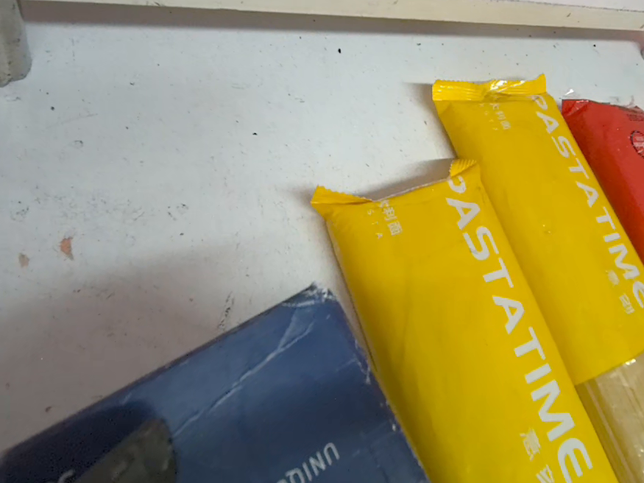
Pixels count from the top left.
Please tell me the depth of the spot at pixel (15,339) as seen from the camera. (in cm) Just the number.

18.4

How much deeper does the spot at pixel (170,260) sit in the image than the spot at pixel (101,434)? (in cm) Just the number.

9.4

I want to know how far the spot at pixel (170,260) is from the spot at pixel (433,166). (in cm) Just the number.

13.6

What's the depth to the spot at pixel (433,166)? (in cm) Just the number.

26.0

what depth is the spot at pixel (179,404) at
(in cm) Just the number.

11.6

